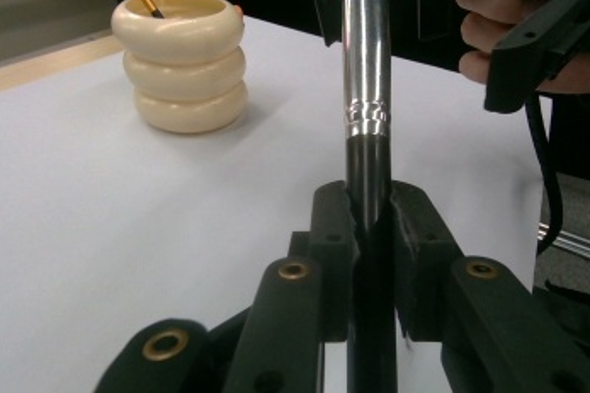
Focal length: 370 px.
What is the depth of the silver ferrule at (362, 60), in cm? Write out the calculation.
Physical size ≈ 1.1 cm
Edges: (345, 61), (390, 59)
Apparent size = sqrt((390 - 345)^2 + (61 - 59)^2) = 45 px
Distance = focal length * physical size / apparent size = 370 * 1.1 / 45 = 9.0 cm
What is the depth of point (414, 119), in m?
0.395
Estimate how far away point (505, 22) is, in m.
0.197
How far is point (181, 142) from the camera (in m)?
0.326
